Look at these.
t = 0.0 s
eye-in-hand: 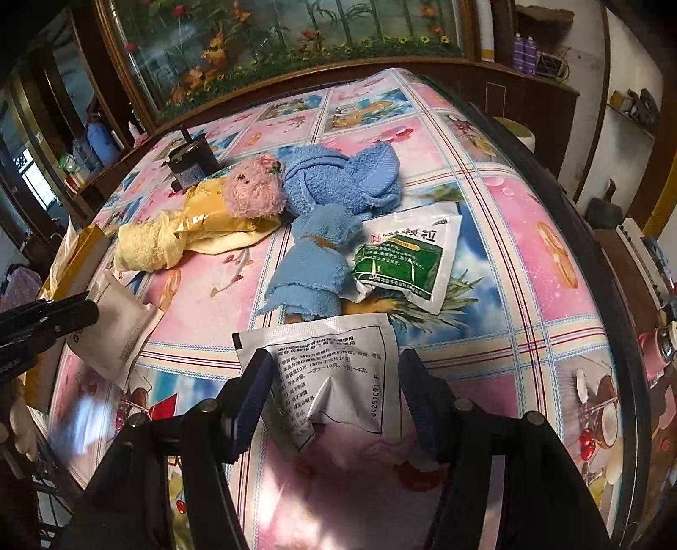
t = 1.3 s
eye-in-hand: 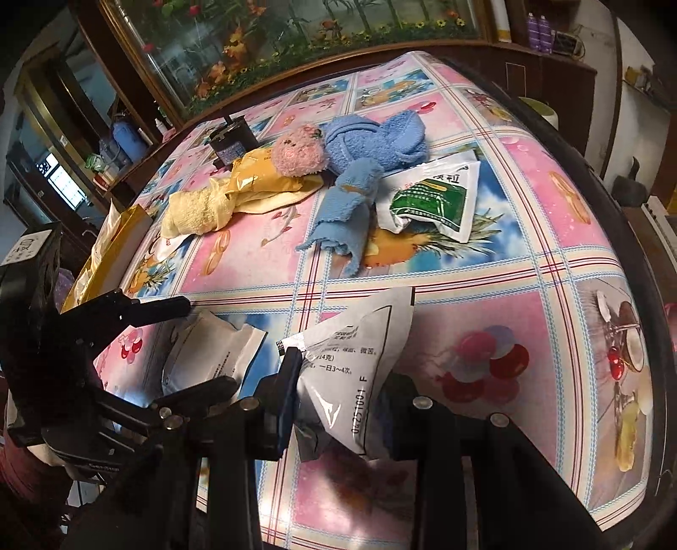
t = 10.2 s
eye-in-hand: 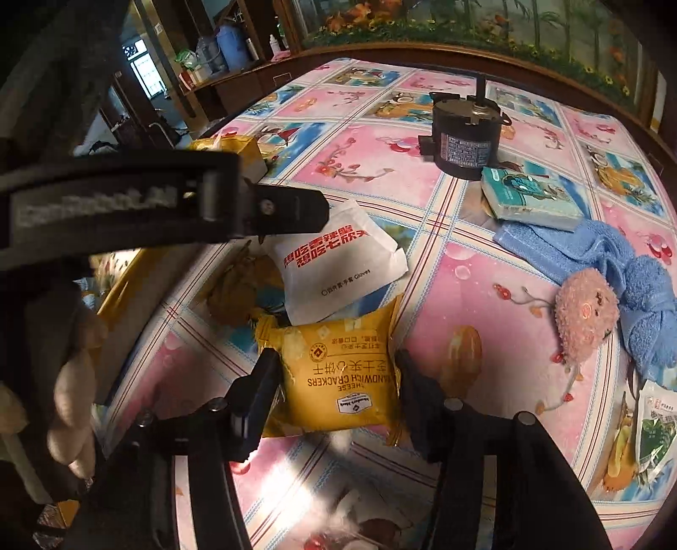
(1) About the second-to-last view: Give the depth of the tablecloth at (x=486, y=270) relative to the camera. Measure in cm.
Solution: 12.5
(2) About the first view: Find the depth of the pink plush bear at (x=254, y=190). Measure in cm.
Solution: 15.8
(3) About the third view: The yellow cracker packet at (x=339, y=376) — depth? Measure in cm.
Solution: 10.0
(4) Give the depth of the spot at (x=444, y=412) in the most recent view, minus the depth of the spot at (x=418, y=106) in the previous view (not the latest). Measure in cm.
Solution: -17.6
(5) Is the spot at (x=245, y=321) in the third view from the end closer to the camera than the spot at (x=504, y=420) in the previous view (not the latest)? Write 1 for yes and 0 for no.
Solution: 0
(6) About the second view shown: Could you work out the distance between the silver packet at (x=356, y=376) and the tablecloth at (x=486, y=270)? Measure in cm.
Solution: 9.5
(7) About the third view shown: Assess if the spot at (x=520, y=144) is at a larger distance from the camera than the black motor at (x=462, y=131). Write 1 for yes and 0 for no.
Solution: 1
